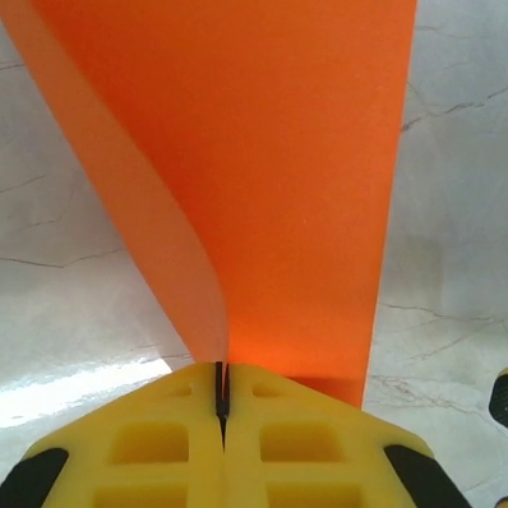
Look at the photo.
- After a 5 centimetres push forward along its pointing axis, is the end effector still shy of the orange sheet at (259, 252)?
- no
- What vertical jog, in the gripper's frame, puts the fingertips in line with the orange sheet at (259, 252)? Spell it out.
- up: one centimetre
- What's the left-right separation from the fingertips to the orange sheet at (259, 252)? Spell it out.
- right: one centimetre
